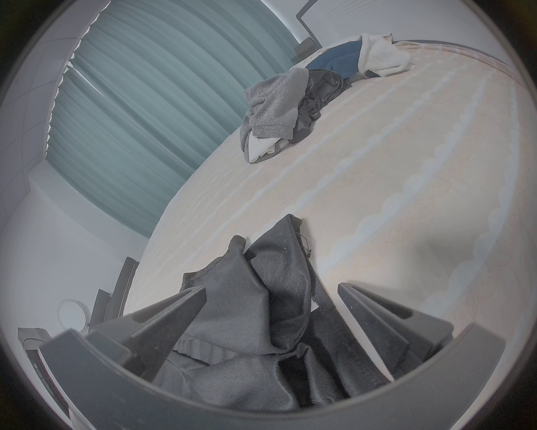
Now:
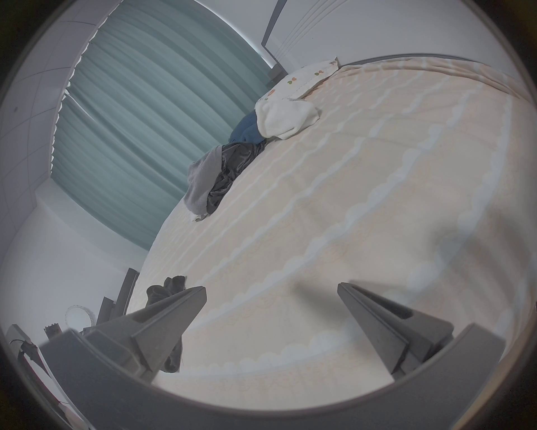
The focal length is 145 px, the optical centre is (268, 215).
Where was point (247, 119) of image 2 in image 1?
[335, 50]
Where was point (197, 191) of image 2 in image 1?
[283, 105]
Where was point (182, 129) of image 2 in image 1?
[197, 99]
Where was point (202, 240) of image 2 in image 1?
[308, 167]
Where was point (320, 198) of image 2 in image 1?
out of view
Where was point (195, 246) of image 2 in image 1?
[286, 180]
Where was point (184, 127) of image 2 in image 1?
[200, 97]
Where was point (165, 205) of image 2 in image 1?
[171, 186]
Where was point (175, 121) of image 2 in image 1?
[190, 90]
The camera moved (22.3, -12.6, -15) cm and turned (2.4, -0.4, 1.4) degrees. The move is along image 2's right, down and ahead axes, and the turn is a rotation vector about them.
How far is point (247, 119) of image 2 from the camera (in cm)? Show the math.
In image 1: (335, 50)
Lens distortion: too large to triangulate
Estimated depth: about 37.1 cm
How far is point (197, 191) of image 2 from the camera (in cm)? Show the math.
In image 1: (283, 105)
Lens distortion: too large to triangulate
Estimated depth: about 38.3 cm
